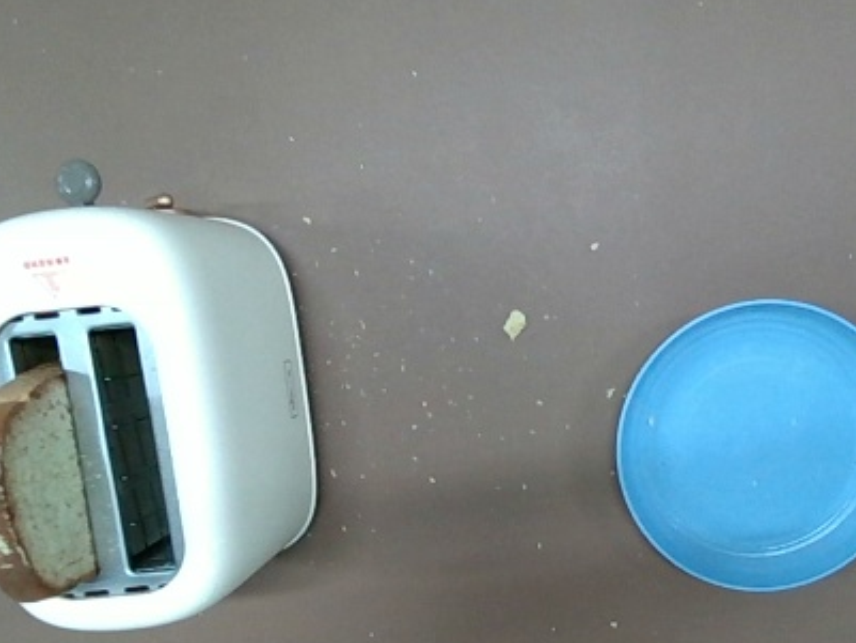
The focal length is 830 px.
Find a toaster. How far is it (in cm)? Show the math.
Position in the image: (161, 308)
Opposite edges: (106, 208), (169, 620)
Size in pixels = sqrt((169 - 106)^2 + (620 - 208)^2) = 417 px
True size ≈ 21.3 cm
Distance from the camera = focal length * true size / size in pixels = 830 * 21.3 / 417 = 42.4 cm
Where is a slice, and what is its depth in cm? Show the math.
Position in the image: (18, 443)
Opposite edges: (4, 384), (41, 599)
Size in pixels = sqrt((41 - 4)^2 + (599 - 384)^2) = 218 px
True size ≈ 10.3 cm
Distance from the camera = focal length * true size / size in pixels = 830 * 10.3 / 218 = 39.2 cm
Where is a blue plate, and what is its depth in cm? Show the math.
Position in the image: (767, 419)
Opposite edges: (765, 300), (765, 590)
Size in pixels = 590 - 300 = 290 px
True size ≈ 19.9 cm
Distance from the camera = focal length * true size / size in pixels = 830 * 19.9 / 290 = 57.0 cm
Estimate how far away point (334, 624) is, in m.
0.600
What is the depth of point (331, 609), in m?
0.598
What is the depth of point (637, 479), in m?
0.569
